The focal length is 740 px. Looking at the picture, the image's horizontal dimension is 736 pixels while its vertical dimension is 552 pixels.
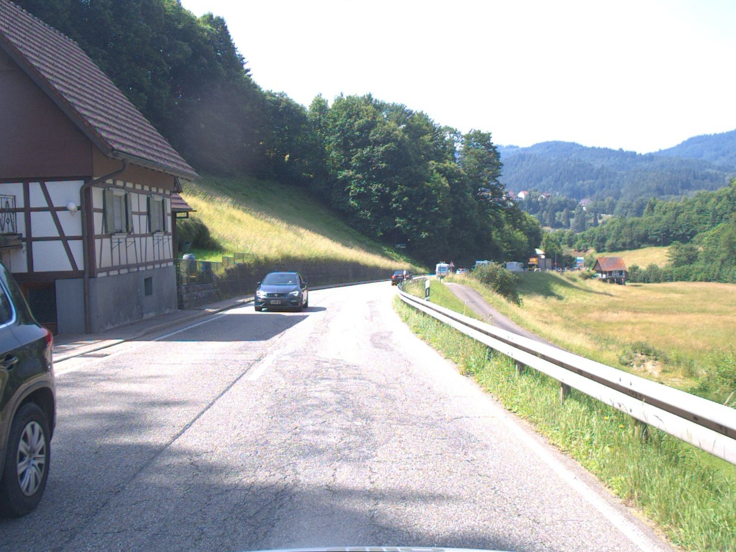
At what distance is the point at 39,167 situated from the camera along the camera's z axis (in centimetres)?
1688

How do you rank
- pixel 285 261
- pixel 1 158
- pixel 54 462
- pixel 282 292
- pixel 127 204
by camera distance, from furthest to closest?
pixel 285 261 > pixel 282 292 > pixel 127 204 > pixel 1 158 > pixel 54 462

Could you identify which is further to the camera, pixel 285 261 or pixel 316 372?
pixel 285 261

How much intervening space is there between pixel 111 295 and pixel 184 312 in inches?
257

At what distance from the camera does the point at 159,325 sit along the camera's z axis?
19.2 meters

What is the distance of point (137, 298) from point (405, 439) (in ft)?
49.2

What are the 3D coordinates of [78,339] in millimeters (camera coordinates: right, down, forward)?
(-2109, 440, 5349)

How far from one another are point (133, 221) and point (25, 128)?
3.99 metres

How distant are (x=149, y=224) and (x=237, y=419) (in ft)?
50.5

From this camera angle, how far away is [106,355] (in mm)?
13339

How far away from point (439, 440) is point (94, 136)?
12.2m

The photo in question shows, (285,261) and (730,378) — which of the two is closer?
(730,378)

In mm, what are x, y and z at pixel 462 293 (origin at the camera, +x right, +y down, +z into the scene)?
(9502, 1704, 75261)

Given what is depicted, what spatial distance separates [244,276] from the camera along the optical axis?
44.0 metres

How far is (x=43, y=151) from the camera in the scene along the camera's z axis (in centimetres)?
1687

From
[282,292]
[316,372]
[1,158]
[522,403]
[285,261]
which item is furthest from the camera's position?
[285,261]

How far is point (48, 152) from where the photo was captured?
16.9m

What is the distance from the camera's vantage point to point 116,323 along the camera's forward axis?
18346 millimetres

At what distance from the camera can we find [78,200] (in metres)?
17.1

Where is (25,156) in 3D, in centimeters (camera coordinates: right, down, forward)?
(-788, -262, 1686)

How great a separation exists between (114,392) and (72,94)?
404 inches

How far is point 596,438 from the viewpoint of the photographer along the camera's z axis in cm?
646

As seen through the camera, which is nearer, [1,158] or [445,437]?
[445,437]
